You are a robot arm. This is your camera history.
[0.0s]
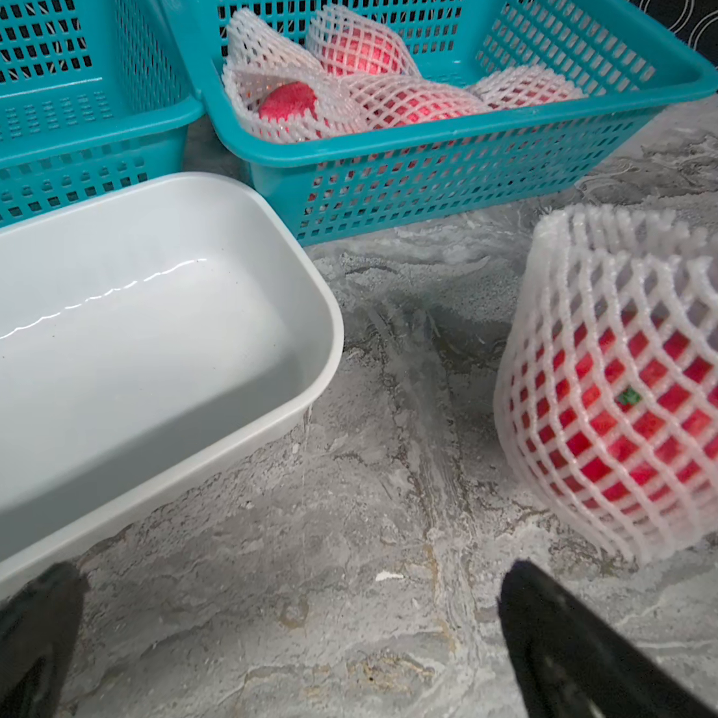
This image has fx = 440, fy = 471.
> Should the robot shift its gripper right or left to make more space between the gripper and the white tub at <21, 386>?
right
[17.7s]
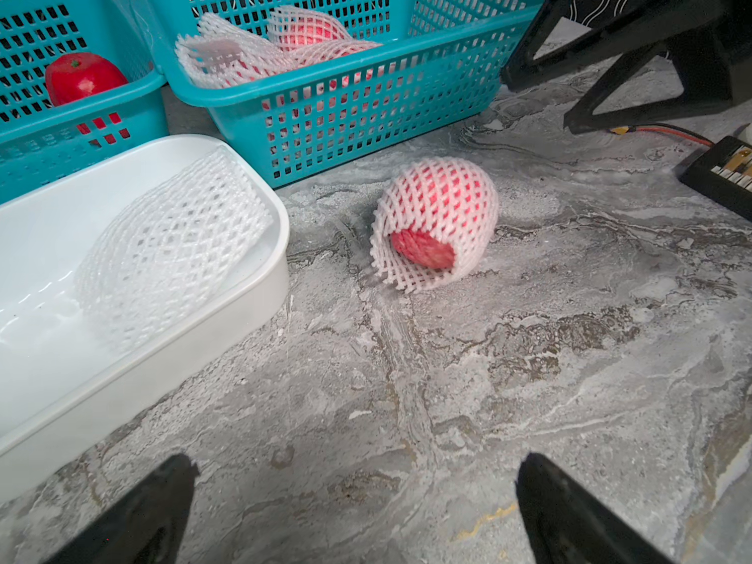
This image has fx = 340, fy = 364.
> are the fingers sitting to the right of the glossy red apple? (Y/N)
Y
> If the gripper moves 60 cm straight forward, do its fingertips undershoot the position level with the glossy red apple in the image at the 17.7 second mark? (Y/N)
N
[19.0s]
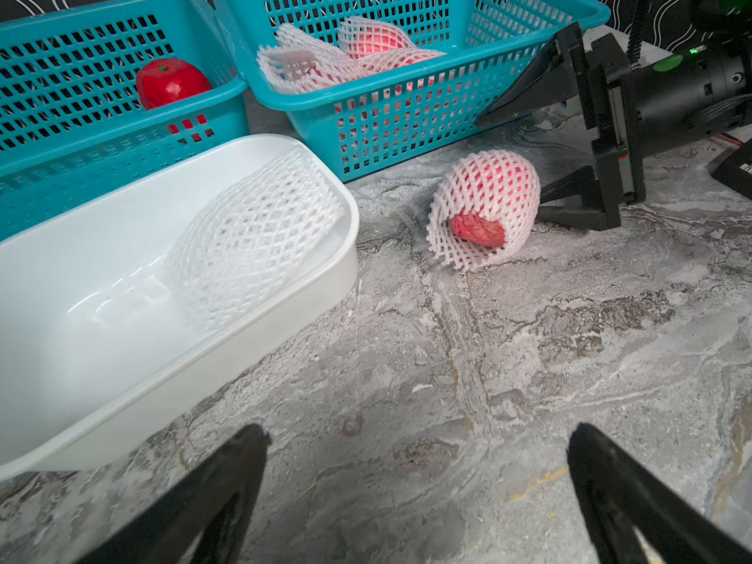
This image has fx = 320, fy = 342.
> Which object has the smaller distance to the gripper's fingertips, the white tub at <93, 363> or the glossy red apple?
white tub
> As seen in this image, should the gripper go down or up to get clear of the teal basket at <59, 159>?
down
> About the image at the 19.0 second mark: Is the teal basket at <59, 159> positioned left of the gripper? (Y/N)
Y
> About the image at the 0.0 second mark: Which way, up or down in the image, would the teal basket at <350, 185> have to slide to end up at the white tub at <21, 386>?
down
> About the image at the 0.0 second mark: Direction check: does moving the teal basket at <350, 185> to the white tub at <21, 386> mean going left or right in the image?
left
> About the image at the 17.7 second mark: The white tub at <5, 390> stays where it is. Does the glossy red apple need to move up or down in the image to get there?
down
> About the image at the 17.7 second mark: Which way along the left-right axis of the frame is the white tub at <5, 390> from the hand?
left
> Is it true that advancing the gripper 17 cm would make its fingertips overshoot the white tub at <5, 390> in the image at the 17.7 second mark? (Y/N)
Y
